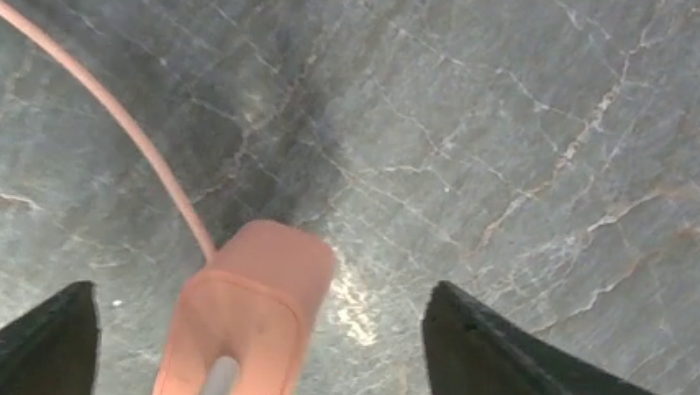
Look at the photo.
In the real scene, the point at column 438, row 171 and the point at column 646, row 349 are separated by 0.097 m, point to point.
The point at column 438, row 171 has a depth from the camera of 0.200 m.
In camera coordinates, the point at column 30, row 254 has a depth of 0.176 m.
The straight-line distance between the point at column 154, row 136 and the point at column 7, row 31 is 0.043 m.
